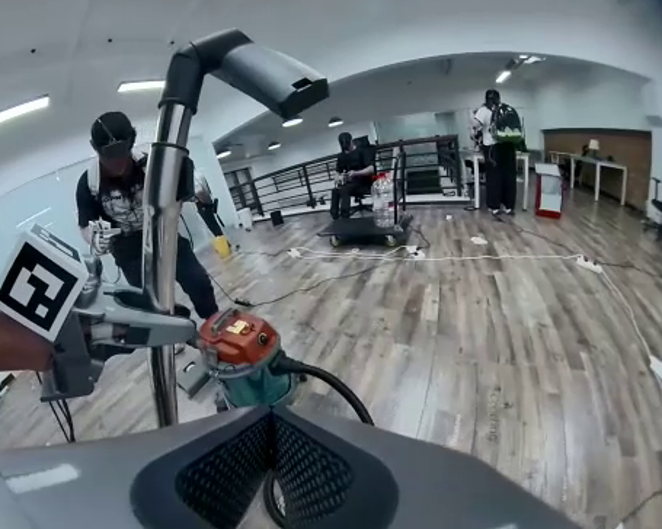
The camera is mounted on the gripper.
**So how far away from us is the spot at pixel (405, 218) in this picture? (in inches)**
It's 95.1 inches away.

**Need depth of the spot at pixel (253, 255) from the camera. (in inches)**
The camera is 116.7 inches from the spot at pixel (253, 255).

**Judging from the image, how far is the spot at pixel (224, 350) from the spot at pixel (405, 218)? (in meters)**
About 2.261 meters apart.

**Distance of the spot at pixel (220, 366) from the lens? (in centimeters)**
The spot at pixel (220, 366) sits about 62.0 centimeters away.

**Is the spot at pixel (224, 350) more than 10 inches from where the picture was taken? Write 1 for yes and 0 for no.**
1

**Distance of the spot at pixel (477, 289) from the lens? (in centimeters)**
I'd estimate 140.6 centimeters.

